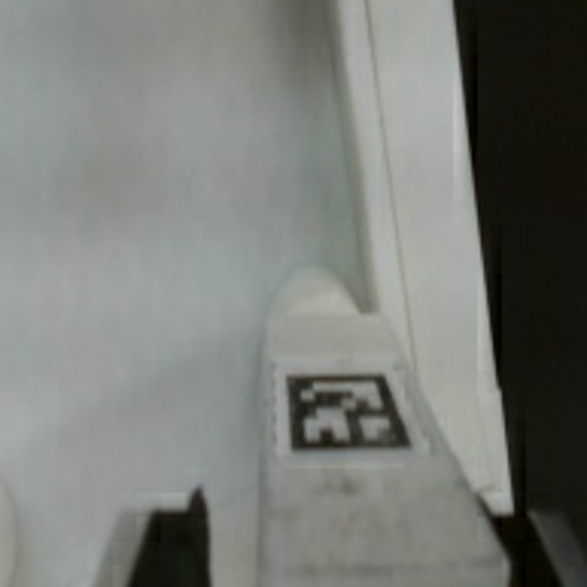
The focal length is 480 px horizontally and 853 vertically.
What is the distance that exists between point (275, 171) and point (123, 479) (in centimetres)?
7.4

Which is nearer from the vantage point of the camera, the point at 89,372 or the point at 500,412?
the point at 500,412

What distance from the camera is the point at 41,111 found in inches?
5.67

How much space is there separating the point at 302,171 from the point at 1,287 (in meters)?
0.093

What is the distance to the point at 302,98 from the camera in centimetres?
14.6

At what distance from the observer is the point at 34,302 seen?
151 millimetres

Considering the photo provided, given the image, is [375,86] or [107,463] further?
[107,463]

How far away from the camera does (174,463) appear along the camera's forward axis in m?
0.158

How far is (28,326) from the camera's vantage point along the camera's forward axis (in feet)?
0.496

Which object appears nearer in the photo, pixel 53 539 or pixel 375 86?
pixel 375 86

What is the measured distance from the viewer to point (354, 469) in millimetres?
66

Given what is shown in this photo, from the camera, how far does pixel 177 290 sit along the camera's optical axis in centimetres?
15.1

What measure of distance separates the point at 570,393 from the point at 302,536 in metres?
0.131

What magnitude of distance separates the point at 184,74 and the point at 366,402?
9.2 cm

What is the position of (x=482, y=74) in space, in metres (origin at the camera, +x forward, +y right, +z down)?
(0.147, 0.058, -0.038)

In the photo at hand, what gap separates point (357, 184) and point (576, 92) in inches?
2.95

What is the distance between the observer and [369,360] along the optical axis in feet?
0.291

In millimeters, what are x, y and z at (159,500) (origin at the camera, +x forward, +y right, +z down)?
(159, -44, 38)

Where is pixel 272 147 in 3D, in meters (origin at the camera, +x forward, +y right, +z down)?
(0.147, -0.006, -0.025)

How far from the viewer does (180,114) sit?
146 mm

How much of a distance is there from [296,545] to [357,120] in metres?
0.073
